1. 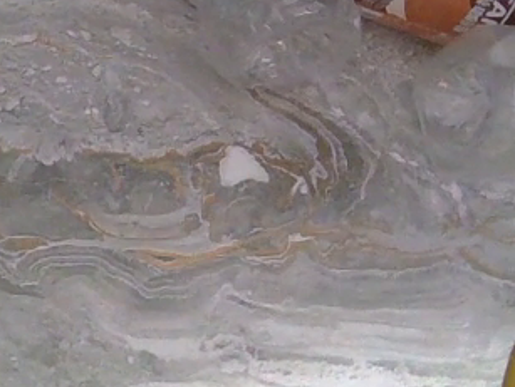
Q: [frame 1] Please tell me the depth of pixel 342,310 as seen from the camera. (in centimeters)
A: 27.6
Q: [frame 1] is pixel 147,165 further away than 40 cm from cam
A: no
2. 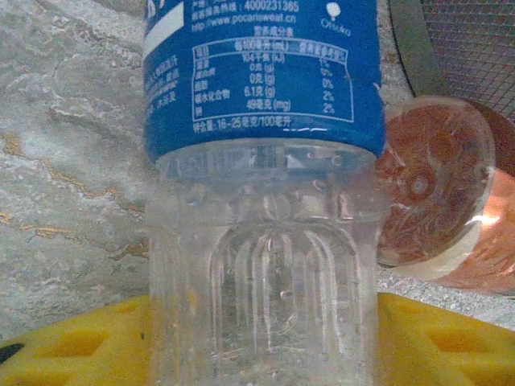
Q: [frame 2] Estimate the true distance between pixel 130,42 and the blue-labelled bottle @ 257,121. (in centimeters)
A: 7.8
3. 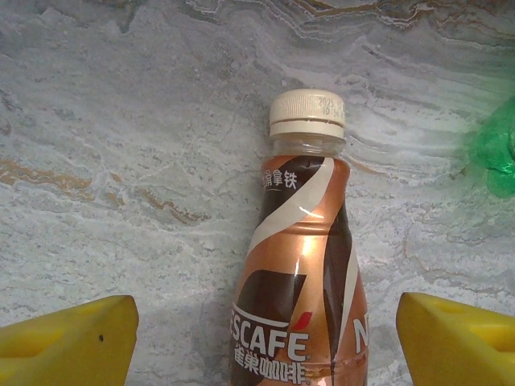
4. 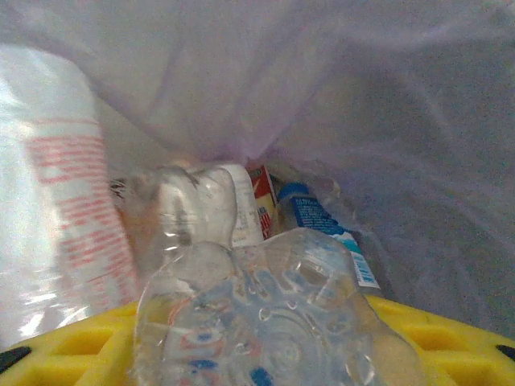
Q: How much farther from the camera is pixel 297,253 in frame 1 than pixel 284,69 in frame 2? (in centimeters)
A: 21.4
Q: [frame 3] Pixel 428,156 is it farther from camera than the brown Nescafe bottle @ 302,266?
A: yes
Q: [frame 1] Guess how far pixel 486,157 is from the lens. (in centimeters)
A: 30.2
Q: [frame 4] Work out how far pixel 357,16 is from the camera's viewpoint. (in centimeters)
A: 10.0
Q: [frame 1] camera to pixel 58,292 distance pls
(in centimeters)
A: 23.4
